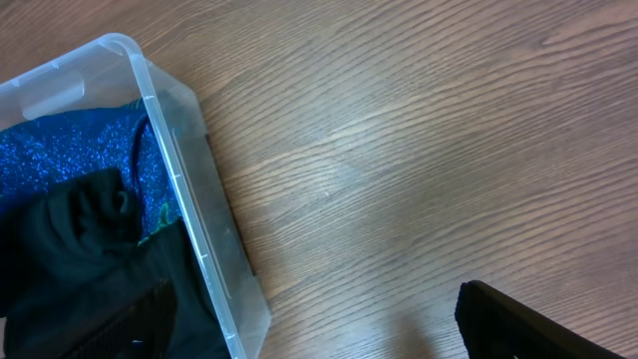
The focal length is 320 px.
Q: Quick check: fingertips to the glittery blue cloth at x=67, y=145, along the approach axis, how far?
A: 0.251m
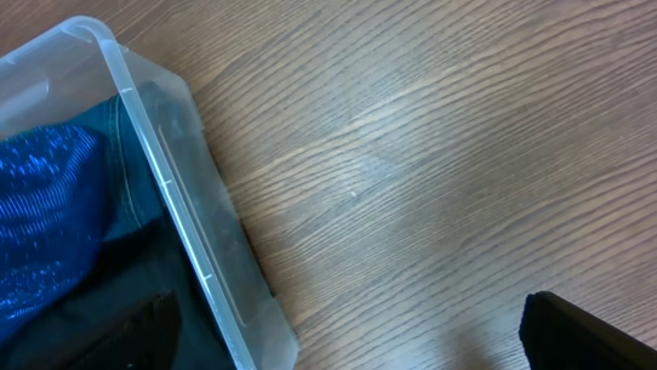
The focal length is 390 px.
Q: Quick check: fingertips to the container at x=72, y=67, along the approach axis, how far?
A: 0.289m
